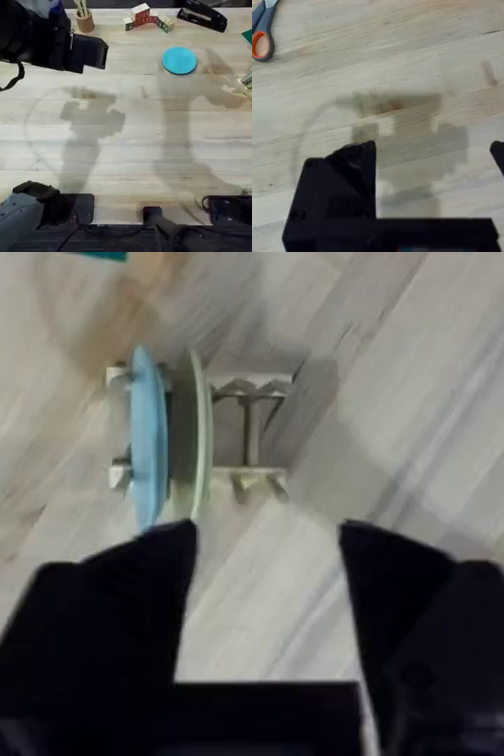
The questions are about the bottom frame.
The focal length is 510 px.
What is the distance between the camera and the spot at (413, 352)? I'd say 37.9 cm.
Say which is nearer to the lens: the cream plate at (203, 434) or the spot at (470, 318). The cream plate at (203, 434), I think.
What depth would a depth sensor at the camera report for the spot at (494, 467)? Maybe 41.4 cm.
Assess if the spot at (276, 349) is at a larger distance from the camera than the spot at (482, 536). No
